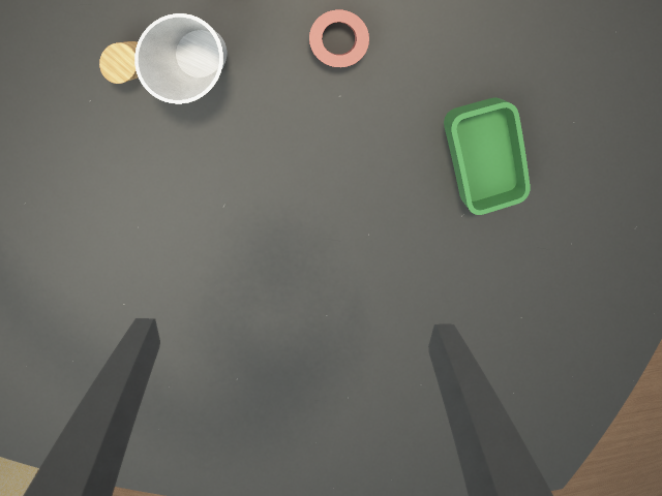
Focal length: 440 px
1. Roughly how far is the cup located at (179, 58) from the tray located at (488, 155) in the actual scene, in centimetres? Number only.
33.4
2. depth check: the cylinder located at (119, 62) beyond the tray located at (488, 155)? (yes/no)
No
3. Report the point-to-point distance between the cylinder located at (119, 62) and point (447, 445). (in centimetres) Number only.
73.4
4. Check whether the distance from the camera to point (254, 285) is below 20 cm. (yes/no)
No
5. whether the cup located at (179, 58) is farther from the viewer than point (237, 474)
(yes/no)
No
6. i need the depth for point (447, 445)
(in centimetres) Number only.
68.3
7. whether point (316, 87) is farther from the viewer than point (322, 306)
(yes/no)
No
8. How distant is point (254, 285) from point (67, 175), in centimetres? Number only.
26.2
